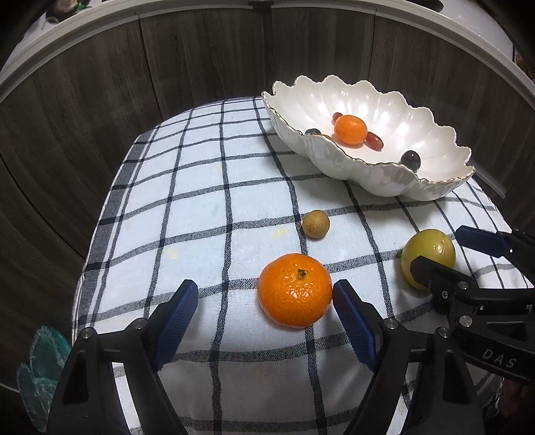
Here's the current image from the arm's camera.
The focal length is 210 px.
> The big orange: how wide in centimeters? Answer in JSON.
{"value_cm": 4.4}
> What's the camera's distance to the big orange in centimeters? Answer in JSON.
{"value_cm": 10.6}
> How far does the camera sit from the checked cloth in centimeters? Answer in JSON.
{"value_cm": 18.9}
